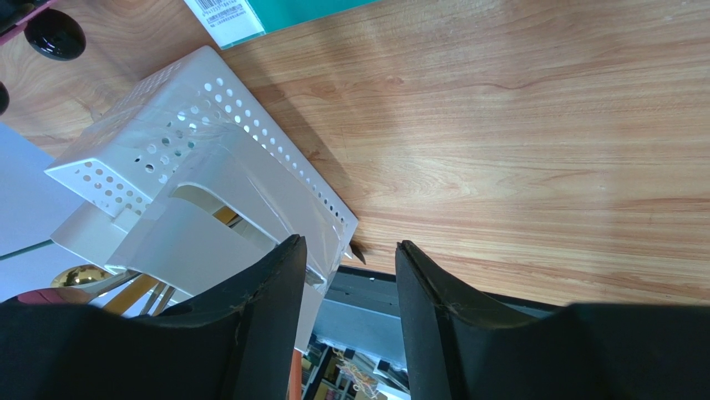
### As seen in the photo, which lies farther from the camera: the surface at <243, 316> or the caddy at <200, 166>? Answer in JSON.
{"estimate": "caddy at <200, 166>"}

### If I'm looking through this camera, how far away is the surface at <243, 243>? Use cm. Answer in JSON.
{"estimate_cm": 21.1}

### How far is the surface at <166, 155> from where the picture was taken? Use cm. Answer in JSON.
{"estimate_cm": 20.7}

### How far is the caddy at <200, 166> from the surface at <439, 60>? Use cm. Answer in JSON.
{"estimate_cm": 13.9}

